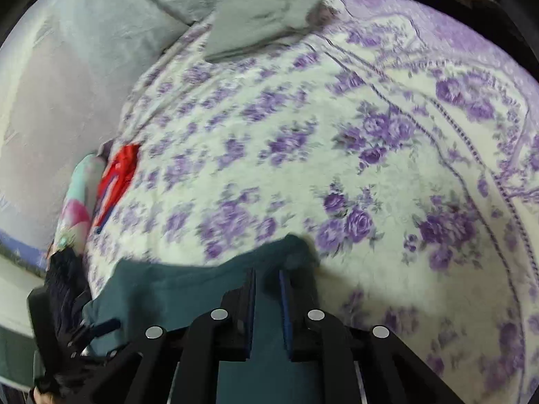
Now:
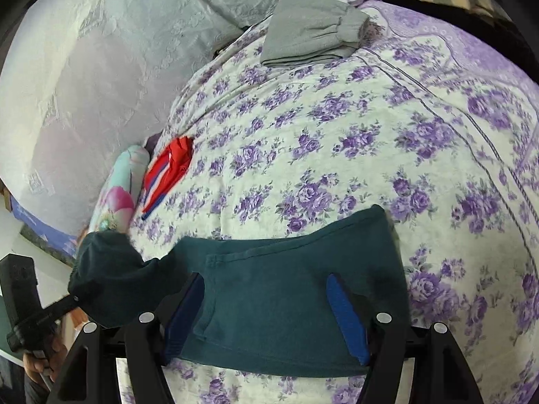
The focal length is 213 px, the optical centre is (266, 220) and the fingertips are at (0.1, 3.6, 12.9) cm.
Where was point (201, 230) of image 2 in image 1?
[136, 251]
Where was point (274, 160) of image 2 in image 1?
[200, 171]
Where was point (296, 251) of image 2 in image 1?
[204, 285]
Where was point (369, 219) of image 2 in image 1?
[280, 253]
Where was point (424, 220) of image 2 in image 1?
[363, 252]
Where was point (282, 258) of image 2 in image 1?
[191, 291]
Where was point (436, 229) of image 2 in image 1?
[380, 265]
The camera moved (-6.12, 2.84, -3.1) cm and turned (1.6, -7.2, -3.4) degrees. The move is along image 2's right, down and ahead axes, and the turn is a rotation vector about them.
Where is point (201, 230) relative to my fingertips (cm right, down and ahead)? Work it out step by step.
Match in image 1: (136, 251)
Lens distortion: too large to triangulate
Depth by eye ≈ 33.9 cm
Right of the camera ≈ -10.7 cm
Down from the camera ≈ 1.7 cm
Offset = (right, down, depth) − fingertips = (-10.7, 1.7, 33.9) − (0.1, 3.6, 12.9) = (-10.8, -1.9, 21.0) cm
Between the fingers? no
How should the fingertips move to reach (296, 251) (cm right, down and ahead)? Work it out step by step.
Match in image 1: (204, 285)
Lens distortion: small
Corrected for the turn = (204, 285) rotated by (-1.6, 7.2, 3.4) degrees = (228, 287)
Shift in x = 228 − 296 = -68 px
Pixels from centre = 228 − 266 = -38 px
Depth = (focal length × move right − pixels from centre × move ahead) ÷ shift = (213 × (-6.12) − (-38) × (-3.1)) ÷ (-68) = (-1303.56 − 117.8) ÷ (-68) = -1421.36 ÷ (-68) = 20.9 cm
Right of the camera = (x − centre x) × depth ÷ focal length = (296 − 266) × 20.9 ÷ 213 = 2.9 cm
Down from the camera = (y − centre y) × depth ÷ focal length = (251 − 220) × 20.9 ÷ 213 = 3.0 cm
Offset = (right, down, depth) − fingertips = (2.9, 3.0, 20.9) − (0.1, 3.6, 12.9) = (2.8, -0.6, 8.0) cm
Between the fingers? no
